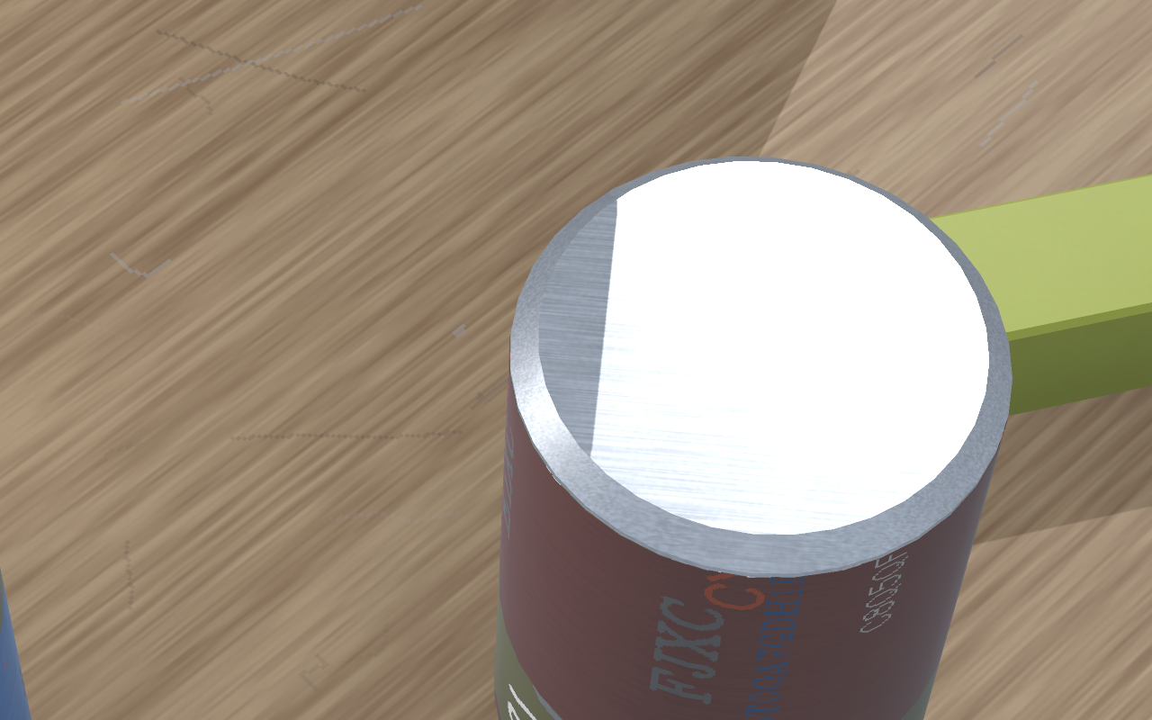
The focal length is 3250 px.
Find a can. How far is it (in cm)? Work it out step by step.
Position in the image: (742, 451)
Edge pixels: (506, 432), (998, 455)
Size in the image = sqrt((998 - 506)**2 + (455 - 432)**2) = 493 px
Actual size ~ 7.2 cm
Distance from the camera = focal length * actual size / size in the image = 3250 * 7.2 / 493 = 47.5 cm
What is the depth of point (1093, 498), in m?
0.592
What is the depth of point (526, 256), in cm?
61.6
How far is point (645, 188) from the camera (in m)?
0.489
